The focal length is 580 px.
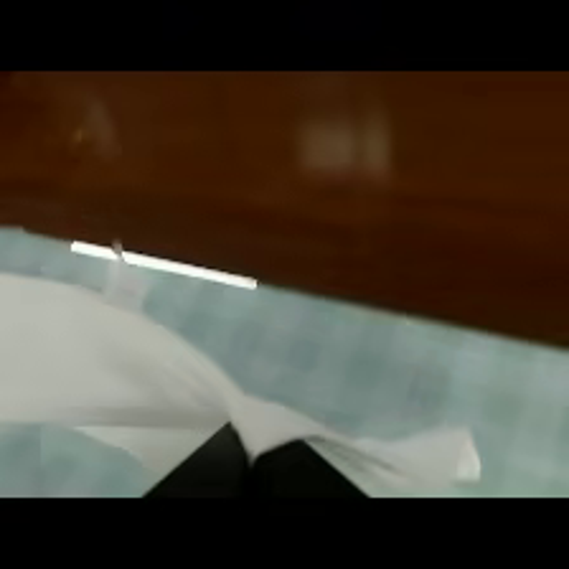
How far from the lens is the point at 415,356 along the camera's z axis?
62.6 centimetres

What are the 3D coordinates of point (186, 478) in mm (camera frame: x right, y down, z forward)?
(-14, 39, 140)

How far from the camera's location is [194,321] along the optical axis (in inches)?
27.38

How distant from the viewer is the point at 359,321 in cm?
65.6

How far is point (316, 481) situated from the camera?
0.455 feet

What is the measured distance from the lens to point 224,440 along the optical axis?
16.7cm

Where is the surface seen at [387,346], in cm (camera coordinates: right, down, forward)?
(15.4, 3.4, 63.7)

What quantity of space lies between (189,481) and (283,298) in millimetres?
560

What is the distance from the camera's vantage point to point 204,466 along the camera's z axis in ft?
0.484

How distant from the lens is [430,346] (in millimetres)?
629

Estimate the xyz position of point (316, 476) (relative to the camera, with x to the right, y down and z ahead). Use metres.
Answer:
(0.017, 0.039, 0.142)

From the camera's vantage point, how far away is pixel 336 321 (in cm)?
66.2

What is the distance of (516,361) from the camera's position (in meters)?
0.603

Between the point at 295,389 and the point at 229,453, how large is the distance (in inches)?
18.98
